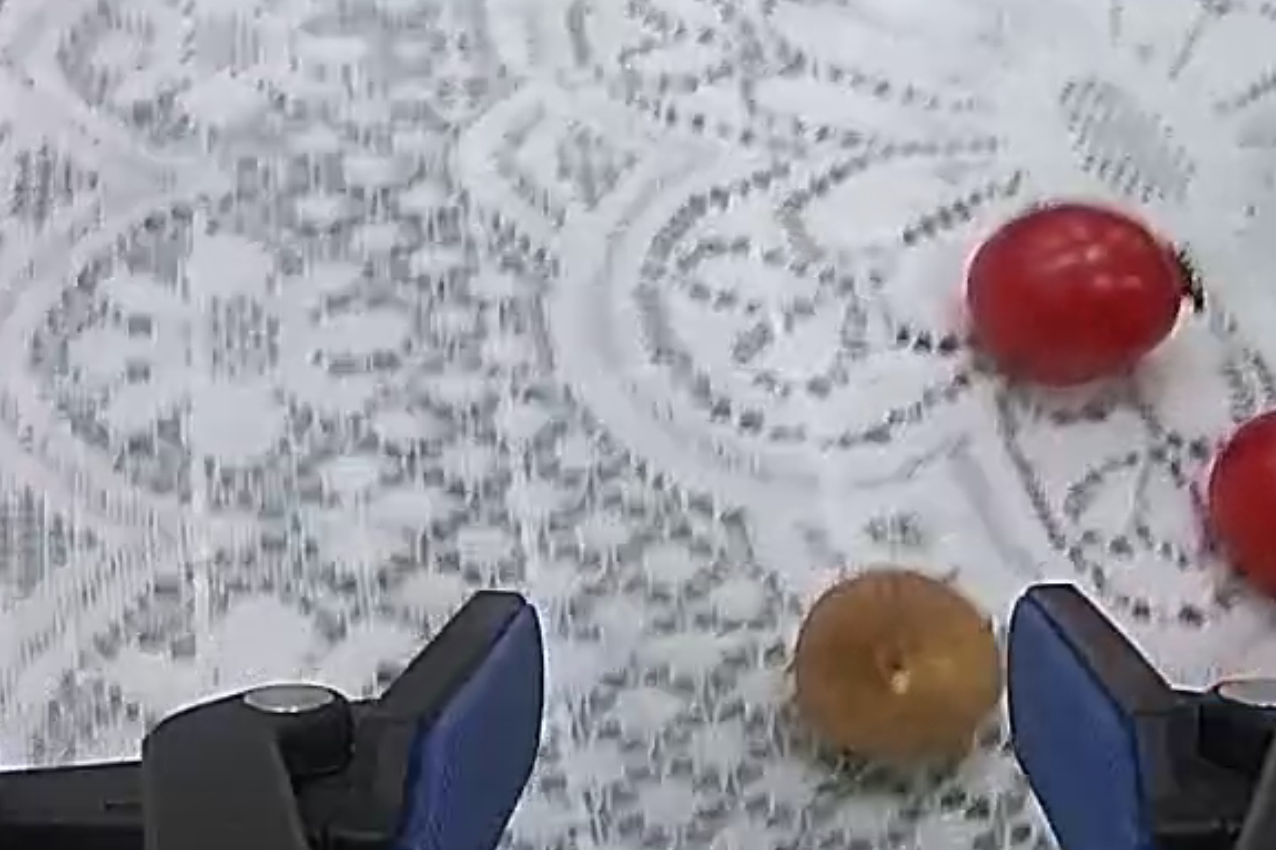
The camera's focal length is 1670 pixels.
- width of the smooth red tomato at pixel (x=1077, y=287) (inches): 1.3
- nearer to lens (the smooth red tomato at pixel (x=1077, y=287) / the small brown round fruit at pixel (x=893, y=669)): small brown round fruit
